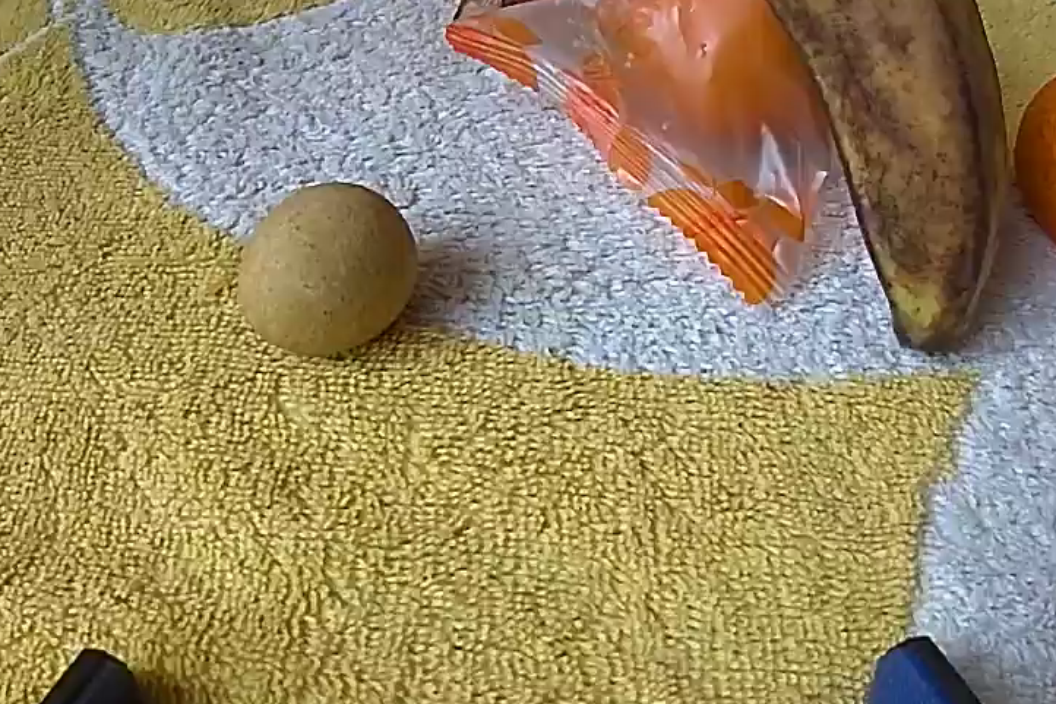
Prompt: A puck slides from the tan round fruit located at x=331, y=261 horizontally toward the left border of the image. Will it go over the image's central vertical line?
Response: no

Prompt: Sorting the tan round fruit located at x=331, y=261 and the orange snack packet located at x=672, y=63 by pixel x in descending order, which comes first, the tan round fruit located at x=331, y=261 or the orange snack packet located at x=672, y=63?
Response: the orange snack packet

